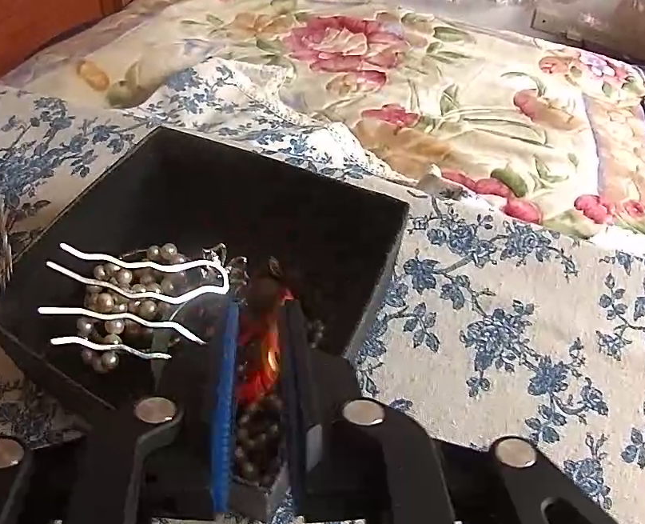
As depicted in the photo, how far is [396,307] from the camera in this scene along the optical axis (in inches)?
9.29

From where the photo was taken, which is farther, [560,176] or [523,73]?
[523,73]

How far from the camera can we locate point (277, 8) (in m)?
1.128

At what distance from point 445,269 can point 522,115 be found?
2.508 ft

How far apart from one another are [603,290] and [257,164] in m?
0.202

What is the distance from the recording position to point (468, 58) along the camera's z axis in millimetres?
1019

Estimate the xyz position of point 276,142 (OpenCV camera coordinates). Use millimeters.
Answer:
(-64, -170, 683)

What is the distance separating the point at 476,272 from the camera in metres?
0.251

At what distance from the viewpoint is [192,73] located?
0.765 meters

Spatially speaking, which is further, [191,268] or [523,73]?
[523,73]

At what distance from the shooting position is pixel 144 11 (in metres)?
1.014

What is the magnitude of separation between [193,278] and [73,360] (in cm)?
7.0

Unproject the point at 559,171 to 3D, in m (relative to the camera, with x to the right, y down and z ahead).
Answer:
(0.410, -0.140, 0.767)

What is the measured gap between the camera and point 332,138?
2.397 feet

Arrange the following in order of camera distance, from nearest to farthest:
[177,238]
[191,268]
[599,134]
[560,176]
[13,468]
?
1. [13,468]
2. [191,268]
3. [177,238]
4. [560,176]
5. [599,134]

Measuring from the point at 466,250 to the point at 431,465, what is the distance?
20.4cm

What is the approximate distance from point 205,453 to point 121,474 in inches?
0.60

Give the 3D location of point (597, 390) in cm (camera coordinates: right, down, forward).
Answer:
(13.5, 6.6, 20.9)

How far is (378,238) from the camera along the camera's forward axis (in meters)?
0.204

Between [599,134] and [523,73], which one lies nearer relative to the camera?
[599,134]

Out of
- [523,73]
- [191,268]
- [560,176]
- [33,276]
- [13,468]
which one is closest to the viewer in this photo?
[13,468]

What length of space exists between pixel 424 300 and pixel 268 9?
110.8 cm

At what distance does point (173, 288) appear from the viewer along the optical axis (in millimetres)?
203
